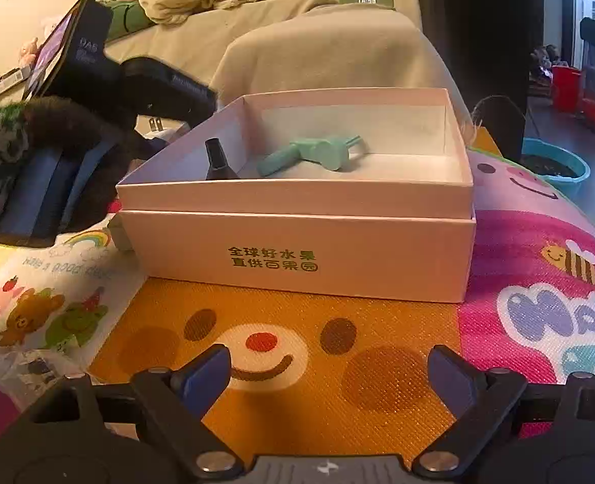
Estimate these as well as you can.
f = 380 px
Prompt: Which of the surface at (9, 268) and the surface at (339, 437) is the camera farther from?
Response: The surface at (9, 268).

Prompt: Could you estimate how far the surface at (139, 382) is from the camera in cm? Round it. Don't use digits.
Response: Eight centimetres.

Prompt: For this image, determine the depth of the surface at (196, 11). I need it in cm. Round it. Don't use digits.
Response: Ninety-eight centimetres.

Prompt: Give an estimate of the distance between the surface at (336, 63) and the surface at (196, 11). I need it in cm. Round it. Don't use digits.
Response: Eighty-two centimetres.

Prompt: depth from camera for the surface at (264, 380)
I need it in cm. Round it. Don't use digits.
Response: Seventeen centimetres.

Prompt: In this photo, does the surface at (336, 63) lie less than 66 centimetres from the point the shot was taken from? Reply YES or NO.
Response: YES.

